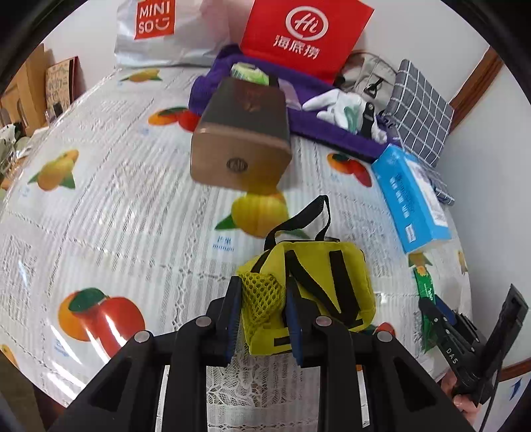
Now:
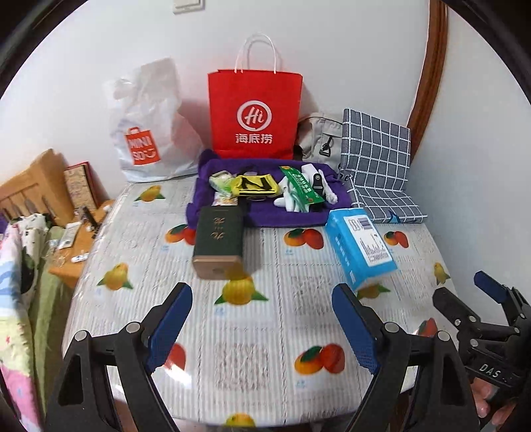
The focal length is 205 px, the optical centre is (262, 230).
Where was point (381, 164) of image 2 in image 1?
[423, 129]
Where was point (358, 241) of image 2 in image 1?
[421, 190]
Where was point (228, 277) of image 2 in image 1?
[246, 186]
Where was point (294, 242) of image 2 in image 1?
[339, 167]
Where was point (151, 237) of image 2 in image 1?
[128, 117]
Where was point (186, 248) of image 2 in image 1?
[179, 133]
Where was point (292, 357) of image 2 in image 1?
hidden
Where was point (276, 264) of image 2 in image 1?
[319, 187]
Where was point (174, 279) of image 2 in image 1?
[145, 177]
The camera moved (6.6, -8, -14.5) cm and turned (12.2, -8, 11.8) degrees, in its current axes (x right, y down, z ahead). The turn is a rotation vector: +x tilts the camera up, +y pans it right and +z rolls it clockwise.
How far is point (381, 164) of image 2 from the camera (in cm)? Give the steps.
Match in image 1: (423, 129)
Lens distortion: too large to triangulate
Depth by eye: about 50.2 cm
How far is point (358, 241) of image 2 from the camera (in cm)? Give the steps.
Match in image 1: (421, 190)
Lens distortion: too large to triangulate
Depth by eye: about 34.2 cm
